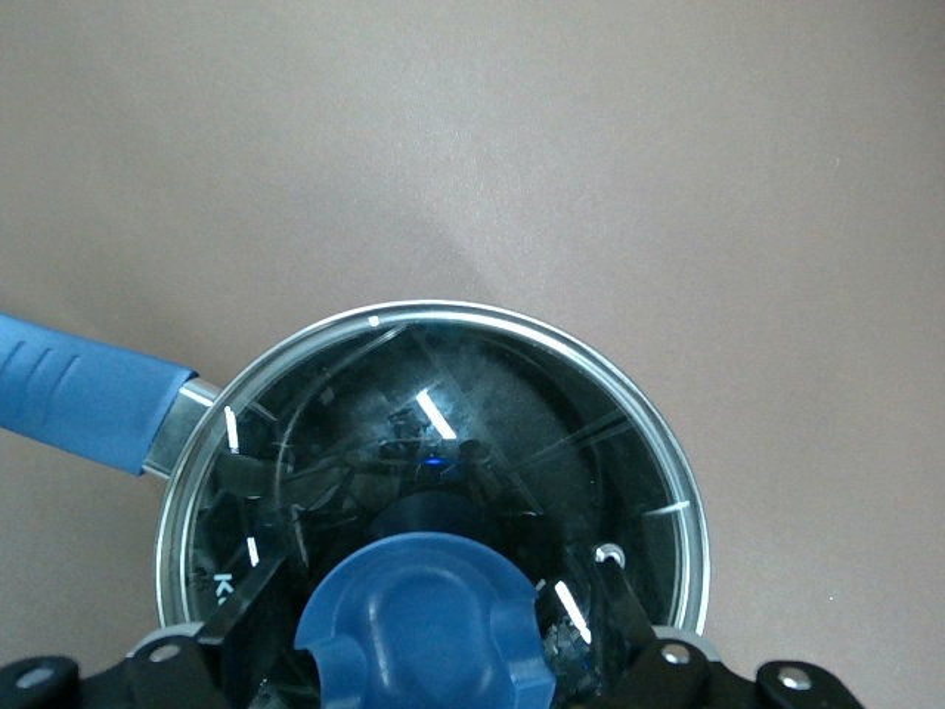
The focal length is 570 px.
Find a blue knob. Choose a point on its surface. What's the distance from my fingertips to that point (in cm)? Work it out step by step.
Where the fingertips would meet: pixel (441, 577), depth ≈ 16.4 cm
Blue knob: pixel (421, 628), depth ≈ 13.2 cm
Forward = object depth - fingertip depth = 13.2 - 16.4 = -3.2 cm
Right of the fingertips ≈ -0.3 cm
Down from the fingertips ≈ 0.0 cm
Total distance = √(forward² + right² + down²) = √((-3.2)² + (-0.3)² + 0.0²) = 3.2 cm
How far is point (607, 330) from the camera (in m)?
0.259
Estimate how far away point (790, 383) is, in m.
0.263
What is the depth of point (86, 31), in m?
0.246
